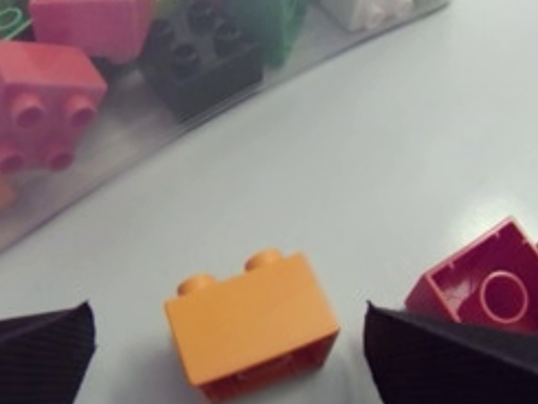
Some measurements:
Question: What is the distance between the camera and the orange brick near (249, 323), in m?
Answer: Maybe 0.096 m.

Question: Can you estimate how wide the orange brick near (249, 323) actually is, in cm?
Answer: roughly 3.2 cm

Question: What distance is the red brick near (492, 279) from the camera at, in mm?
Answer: It's 105 mm away.

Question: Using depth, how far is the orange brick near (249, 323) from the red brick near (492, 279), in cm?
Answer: Approximately 6.0 cm.

